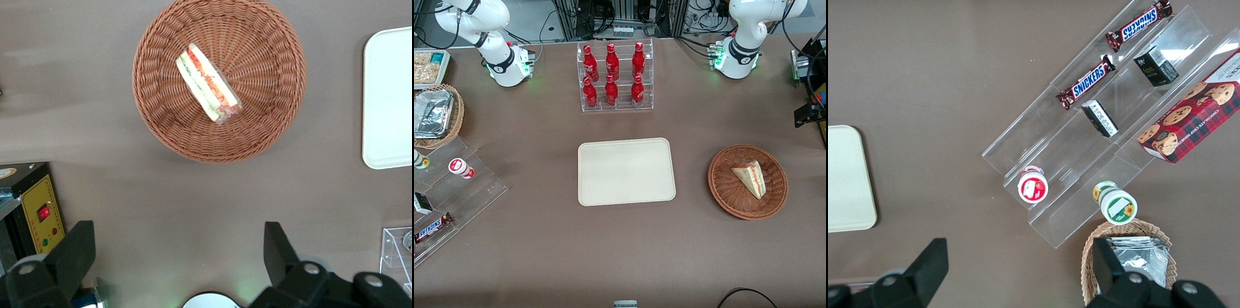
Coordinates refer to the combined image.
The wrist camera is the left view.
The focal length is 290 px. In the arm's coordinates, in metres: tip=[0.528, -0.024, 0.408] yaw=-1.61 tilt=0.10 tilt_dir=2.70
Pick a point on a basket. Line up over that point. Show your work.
Basket: pixel (164, 118)
Where the gripper would land: (203, 108)
Error right in the image: about -0.072 m
Error up in the image: about -0.017 m
Image right, in the arm's axes = (cos(yaw), sin(yaw)) = (cos(-1.61), sin(-1.61)) = (-0.039, -0.999)
Image up, in the arm's axes = (-sin(yaw), cos(yaw)) = (0.999, -0.039)
Move = error right * image right + error up * image up = -0.072 * (-0.039, -0.999) + (-0.017) * (0.999, -0.039) = (-0.014, 0.073) m
Target = tip + move = (0.528, -0.024) + (-0.014, 0.073) = (0.514, 0.049) m
Distance to move = sqrt((-0.014)^2 + 0.073^2) = 0.074 m
Lined up before moving (within 0.02 m)? 0.074 >= 0.02, so no
